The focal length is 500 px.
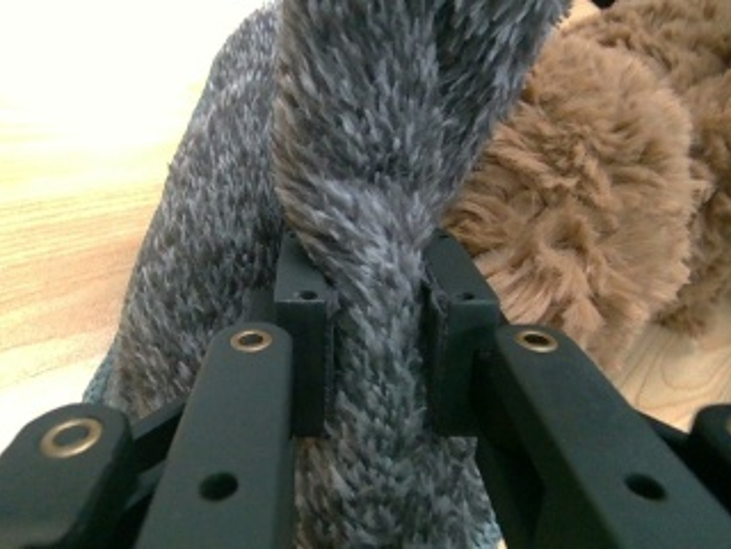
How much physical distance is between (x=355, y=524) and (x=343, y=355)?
29 millimetres

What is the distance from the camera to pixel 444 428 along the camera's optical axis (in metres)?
0.087

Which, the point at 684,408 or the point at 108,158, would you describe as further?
the point at 684,408

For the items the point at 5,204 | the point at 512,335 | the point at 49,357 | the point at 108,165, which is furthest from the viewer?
the point at 108,165

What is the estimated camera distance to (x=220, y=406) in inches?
2.40

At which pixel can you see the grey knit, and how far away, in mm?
(362, 229), 88 mm

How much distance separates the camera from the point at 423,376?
8.9 cm

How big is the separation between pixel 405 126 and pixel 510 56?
2.2 cm

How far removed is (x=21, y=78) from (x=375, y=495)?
229mm

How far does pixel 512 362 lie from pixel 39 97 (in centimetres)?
22.5

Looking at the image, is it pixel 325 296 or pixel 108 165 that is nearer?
pixel 325 296

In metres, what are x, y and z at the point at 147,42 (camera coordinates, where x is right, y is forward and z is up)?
(-0.113, 0.247, 0.120)

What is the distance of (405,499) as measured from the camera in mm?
86

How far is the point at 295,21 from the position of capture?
0.273ft

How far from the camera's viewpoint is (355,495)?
8.5cm

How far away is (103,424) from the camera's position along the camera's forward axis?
59mm

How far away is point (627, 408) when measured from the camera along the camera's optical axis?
0.209ft

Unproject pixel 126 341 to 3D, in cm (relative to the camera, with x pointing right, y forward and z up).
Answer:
(-6.2, 12.5, -1.8)
